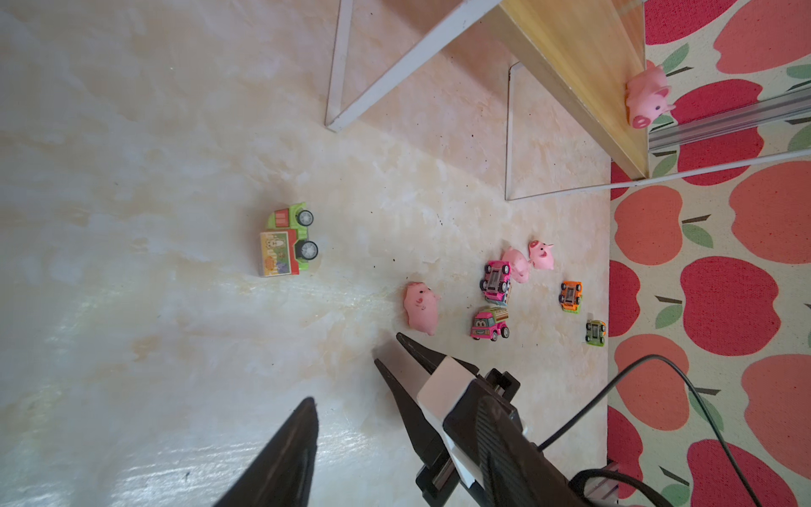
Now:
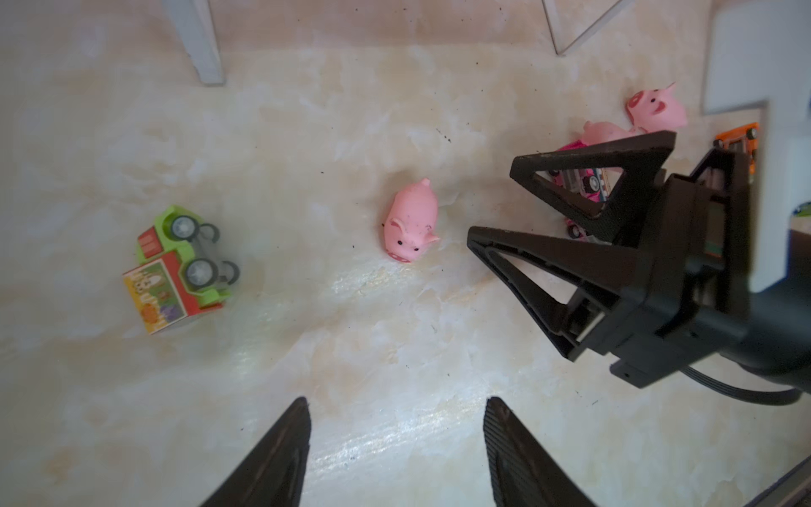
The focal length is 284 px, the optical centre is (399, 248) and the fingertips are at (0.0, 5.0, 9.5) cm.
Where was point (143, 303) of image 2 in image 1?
[268, 255]
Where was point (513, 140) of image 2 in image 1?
[472, 239]
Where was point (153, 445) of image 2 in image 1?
[212, 354]
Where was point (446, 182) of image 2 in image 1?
[433, 249]
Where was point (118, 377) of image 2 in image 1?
[207, 297]
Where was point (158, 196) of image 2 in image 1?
[274, 184]
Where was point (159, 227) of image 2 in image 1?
[292, 212]
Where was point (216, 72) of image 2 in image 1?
[340, 127]
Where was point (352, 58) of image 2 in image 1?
[407, 151]
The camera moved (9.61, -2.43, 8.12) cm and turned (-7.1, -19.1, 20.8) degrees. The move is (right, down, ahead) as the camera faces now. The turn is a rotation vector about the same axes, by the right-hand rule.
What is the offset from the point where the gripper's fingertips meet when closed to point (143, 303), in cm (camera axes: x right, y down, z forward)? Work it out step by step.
In image 1: (268, 255)
Lens distortion: small
Corrected for the turn = (268, 255) rotated by (7.1, 19.1, -20.8) degrees = (373, 247)
Parallax in x = 373 − 143 = 230 px
Pixels from centre = 373 − 399 = -26 px
Depth = (focal length × move right − pixels from centre × move ahead) / parallax = (284 × 9.61 − (-26) × 8.12) / 230 = (2729.24 − (-211.12)) / 230 = 2940.36 / 230 = 12.8 cm
Right of the camera ≈ -11.6 cm
Down from the camera ≈ 2.3 cm
From the fingertips = (right, down, depth) − fingertips = (-11.6, 2.3, 12.8) − (0.0, 5.0, 9.5) = (-11.6, -2.7, 3.3) cm
Between the fingers? no
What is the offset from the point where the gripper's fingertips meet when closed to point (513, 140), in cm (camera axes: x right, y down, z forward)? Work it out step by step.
In image 1: (472, 239)
Lens distortion: small
Corrected for the turn = (472, 239) rotated by (7.1, 19.1, -20.8) degrees = (570, 150)
Parallax in x = 570 − 513 = 57 px
Pixels from centre = 570 − 399 = 171 px
Depth = (focal length × move right − pixels from centre × move ahead) / parallax = (284 × 9.61 − 171 × 8.12) / 57 = (2729.24 − 1388.52) / 57 = 1340.72 / 57 = 23.5 cm
Right of the camera ≈ 9.4 cm
Down from the camera ≈ -8.4 cm
From the fingertips = (right, down, depth) − fingertips = (9.4, -8.4, 23.5) − (0.0, 5.0, 9.5) = (9.4, -13.4, 14.0) cm
Between the fingers? no
